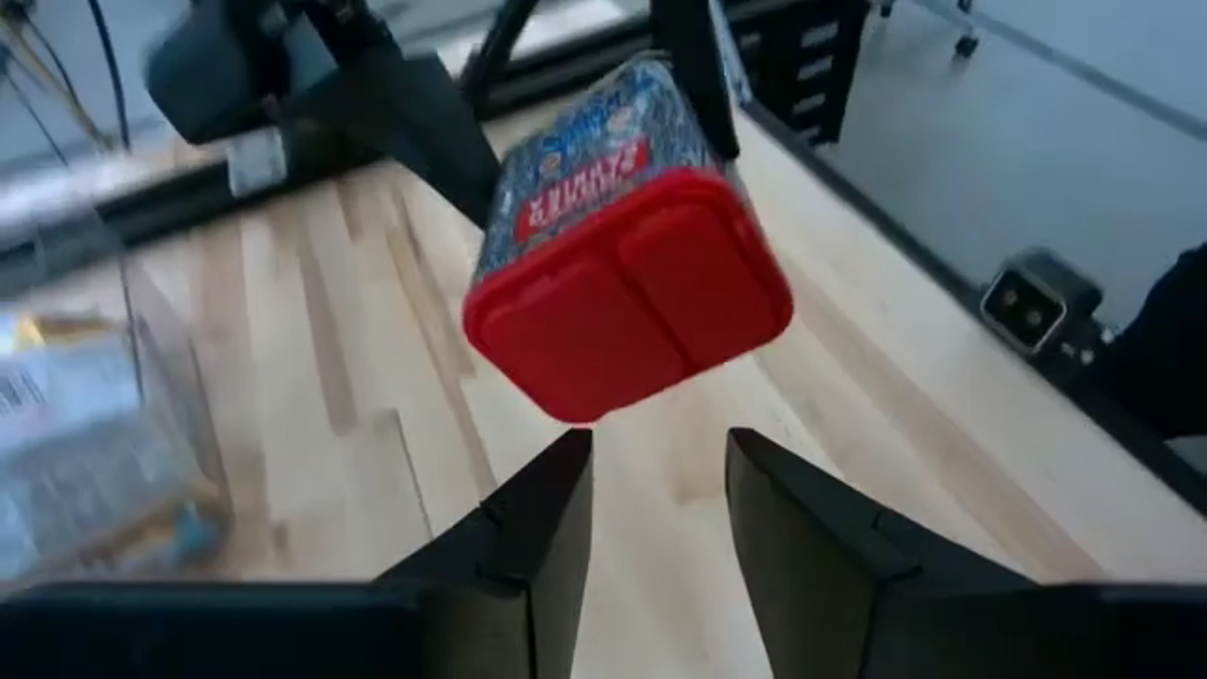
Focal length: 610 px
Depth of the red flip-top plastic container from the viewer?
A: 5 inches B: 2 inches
A
